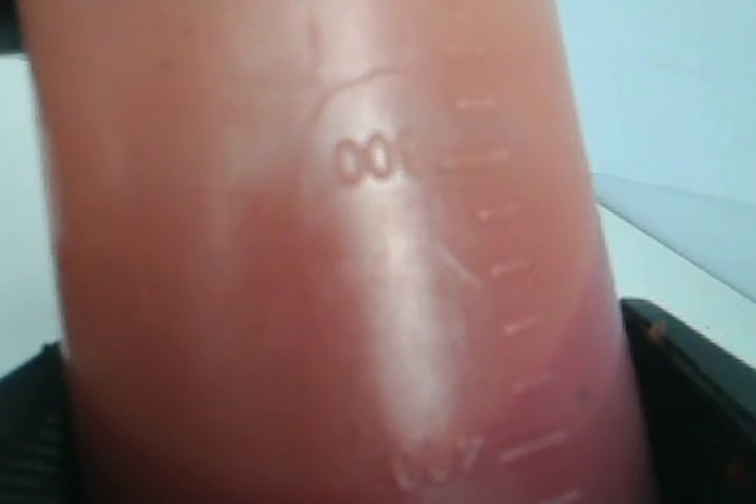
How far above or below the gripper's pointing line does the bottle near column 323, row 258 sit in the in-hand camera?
3.9 centimeters up
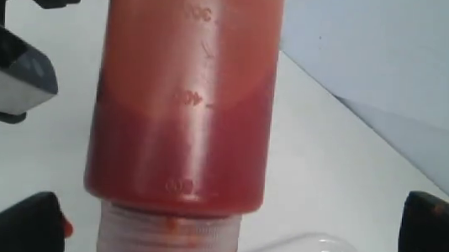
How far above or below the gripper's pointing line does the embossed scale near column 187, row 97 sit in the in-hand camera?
4.1 centimeters up
